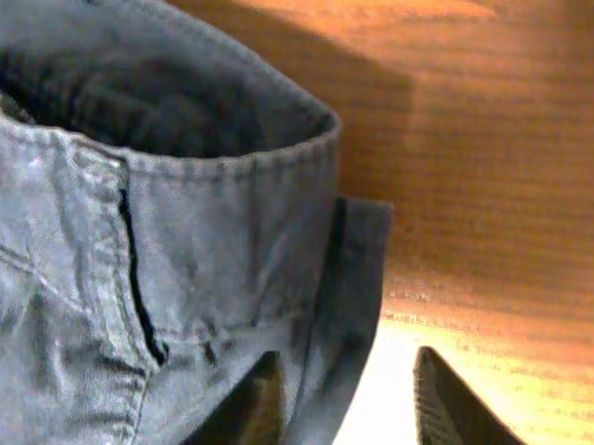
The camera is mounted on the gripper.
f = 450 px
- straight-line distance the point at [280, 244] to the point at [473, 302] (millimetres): 55
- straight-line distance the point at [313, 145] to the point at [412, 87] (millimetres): 33
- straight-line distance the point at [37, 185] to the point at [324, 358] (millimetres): 93
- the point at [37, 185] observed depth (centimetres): 13.3
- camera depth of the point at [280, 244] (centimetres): 11.3
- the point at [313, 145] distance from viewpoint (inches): 4.3
